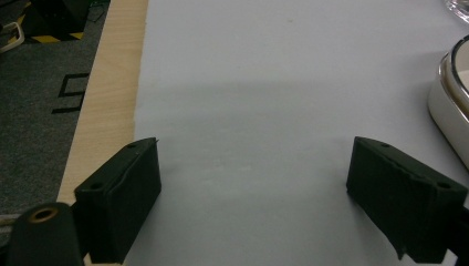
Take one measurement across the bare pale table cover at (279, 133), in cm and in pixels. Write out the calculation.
Real span ≈ 14.5 cm
Endpoints: (135, 133), (439, 133)
Span in the image = 439 - 135 = 304 px
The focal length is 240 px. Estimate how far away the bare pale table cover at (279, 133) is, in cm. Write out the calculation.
Distance = focal length × real span / span in the image = 240 × 14.5 / 304 = 11.4 cm
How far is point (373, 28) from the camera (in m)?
0.151
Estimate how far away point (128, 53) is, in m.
0.168
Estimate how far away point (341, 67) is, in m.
0.135
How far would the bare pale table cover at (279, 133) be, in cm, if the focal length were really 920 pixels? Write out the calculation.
Distance = focal length × real span / span in the image = 920 × 14.5 / 304 = 43.9 cm
